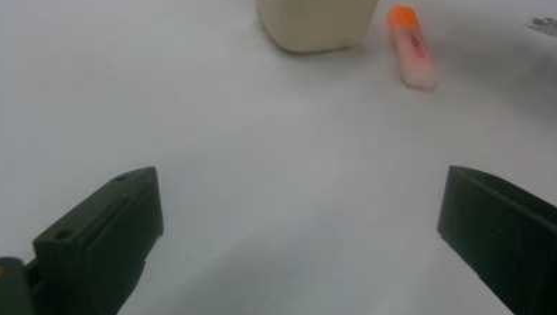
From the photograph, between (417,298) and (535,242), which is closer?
(535,242)

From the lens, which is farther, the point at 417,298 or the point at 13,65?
the point at 13,65

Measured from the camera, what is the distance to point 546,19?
0.341 metres

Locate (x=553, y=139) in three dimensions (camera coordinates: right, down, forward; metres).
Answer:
(0.189, -0.013, 0.215)

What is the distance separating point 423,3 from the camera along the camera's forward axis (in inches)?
13.62

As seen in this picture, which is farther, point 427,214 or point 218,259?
point 427,214

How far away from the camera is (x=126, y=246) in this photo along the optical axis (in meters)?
0.070

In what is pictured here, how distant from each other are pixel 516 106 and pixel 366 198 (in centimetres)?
16.3

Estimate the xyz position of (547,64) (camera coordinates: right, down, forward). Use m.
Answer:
(0.244, -0.085, 0.284)

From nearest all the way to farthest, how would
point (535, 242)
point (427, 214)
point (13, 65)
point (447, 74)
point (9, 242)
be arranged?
point (535, 242) < point (9, 242) < point (427, 214) < point (13, 65) < point (447, 74)

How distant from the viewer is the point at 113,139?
0.171 meters

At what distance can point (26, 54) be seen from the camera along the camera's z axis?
0.211 metres

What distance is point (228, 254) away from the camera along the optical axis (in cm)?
13.6

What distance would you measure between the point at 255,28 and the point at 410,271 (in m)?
0.223

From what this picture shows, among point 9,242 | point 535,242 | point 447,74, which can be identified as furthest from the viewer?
point 447,74

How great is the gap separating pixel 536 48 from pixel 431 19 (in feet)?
0.329

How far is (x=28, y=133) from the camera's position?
6.55 inches

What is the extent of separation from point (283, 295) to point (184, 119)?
4.61 inches

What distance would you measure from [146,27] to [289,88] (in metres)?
0.134

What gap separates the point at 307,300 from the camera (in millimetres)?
128

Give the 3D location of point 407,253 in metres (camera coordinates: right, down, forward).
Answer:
(0.062, 0.046, 0.147)

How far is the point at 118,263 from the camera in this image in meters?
0.067

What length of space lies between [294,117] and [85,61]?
0.154 m
